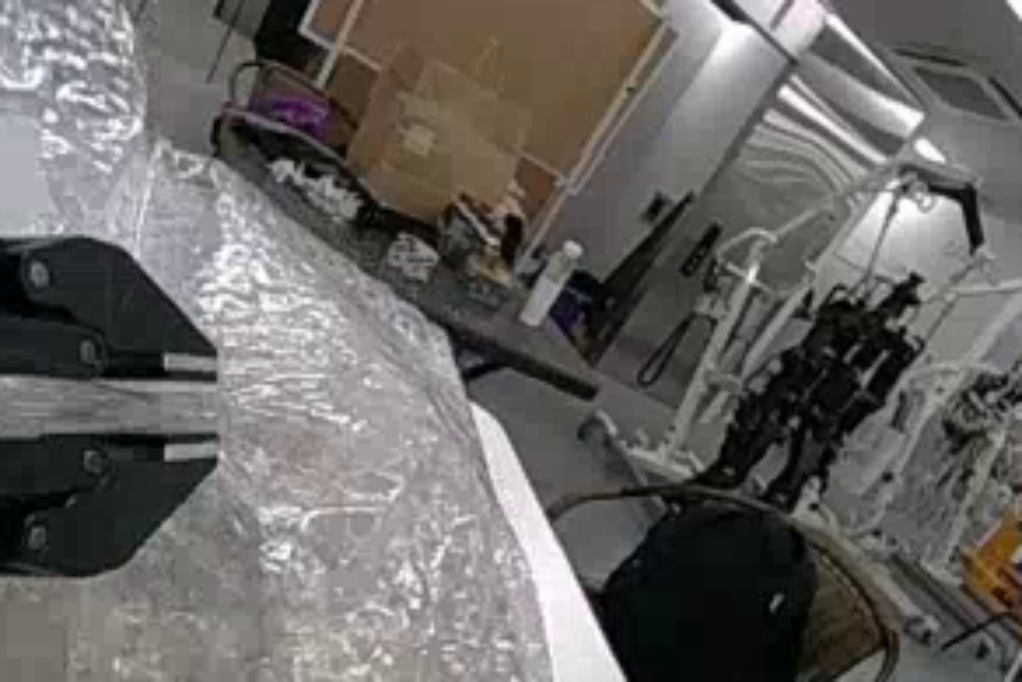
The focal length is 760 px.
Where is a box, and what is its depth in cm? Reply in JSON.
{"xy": [442, 134], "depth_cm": 169.8}
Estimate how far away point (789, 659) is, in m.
1.215
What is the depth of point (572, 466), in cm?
329.9
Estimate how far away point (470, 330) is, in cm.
133.7
